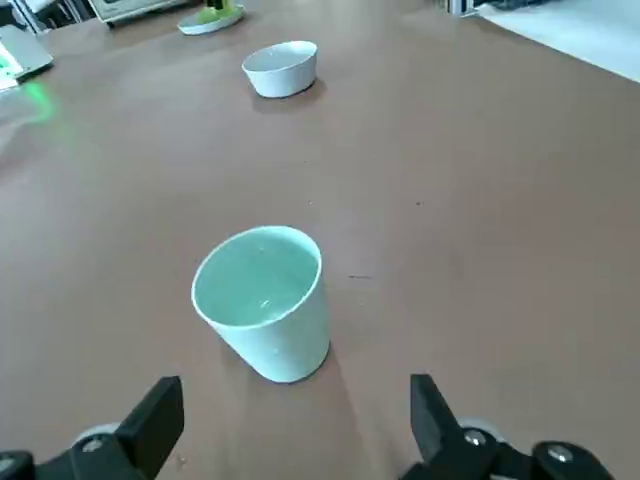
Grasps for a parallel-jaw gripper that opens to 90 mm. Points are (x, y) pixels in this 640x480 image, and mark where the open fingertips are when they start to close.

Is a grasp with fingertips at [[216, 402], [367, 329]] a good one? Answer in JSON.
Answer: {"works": false, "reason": "slips"}

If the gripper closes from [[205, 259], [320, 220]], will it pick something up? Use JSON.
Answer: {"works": false, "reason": "misses"}

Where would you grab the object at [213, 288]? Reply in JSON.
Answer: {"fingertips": [[202, 335], [333, 271]]}

